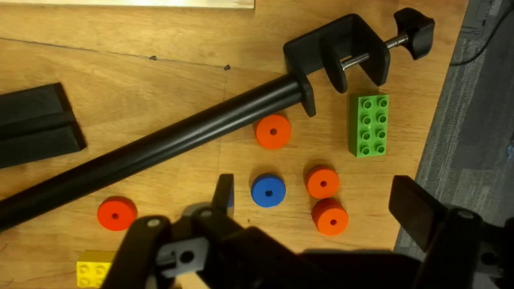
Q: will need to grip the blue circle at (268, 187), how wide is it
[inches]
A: About 1.5 in.
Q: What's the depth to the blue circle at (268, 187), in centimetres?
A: About 31.0 cm.
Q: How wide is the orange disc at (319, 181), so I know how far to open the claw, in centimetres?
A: About 3.6 cm.
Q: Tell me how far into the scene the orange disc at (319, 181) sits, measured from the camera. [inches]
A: About 12.4 in.
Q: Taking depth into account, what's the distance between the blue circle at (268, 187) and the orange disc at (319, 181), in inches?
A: About 2.2 in.
